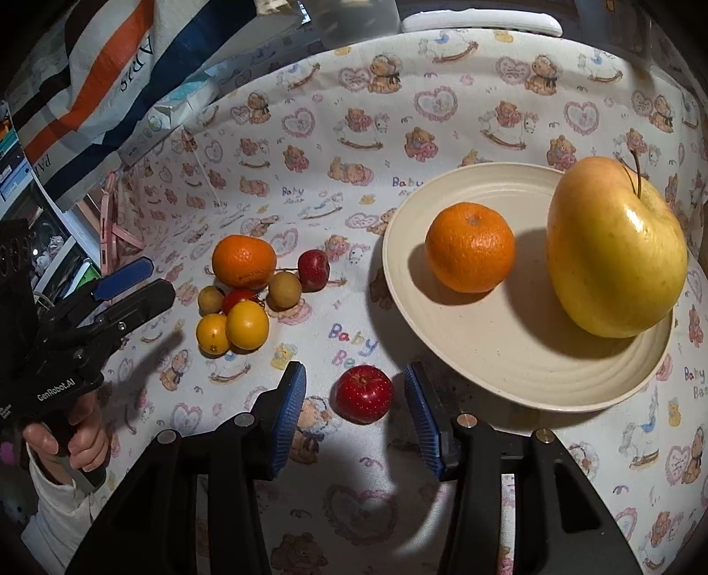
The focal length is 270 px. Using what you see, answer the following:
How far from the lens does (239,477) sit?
5.2cm

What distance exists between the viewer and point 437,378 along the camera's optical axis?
12.4 centimetres

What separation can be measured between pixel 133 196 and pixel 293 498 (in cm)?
59.8

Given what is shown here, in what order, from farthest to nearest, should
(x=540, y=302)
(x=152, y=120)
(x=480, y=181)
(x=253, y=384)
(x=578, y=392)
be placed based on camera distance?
(x=152, y=120)
(x=480, y=181)
(x=253, y=384)
(x=540, y=302)
(x=578, y=392)

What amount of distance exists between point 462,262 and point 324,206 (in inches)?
6.95

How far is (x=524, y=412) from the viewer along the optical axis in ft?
0.327

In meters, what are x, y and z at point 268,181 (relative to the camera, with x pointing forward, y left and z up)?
(0.295, 0.104, 0.142)

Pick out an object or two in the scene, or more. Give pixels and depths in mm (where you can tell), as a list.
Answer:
- small orange [470, 247]: 120 mm
- cream plate [508, 354]: 118 mm
- small red apple-like fruit [363, 393]: 114 mm
- large yellow apple [615, 252]

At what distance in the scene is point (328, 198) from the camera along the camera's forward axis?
10.48 inches

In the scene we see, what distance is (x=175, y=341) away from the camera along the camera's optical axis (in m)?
0.200

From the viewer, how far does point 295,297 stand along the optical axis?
176 millimetres

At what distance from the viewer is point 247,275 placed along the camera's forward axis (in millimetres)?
178

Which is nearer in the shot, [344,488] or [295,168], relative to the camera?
[344,488]

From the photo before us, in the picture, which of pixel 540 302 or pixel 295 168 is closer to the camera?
pixel 540 302

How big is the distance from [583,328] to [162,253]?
478 millimetres

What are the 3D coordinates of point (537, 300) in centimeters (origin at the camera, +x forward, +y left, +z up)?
(12.9, -10.4, -0.1)

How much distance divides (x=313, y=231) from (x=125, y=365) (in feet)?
0.798

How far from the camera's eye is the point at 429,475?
9.7cm
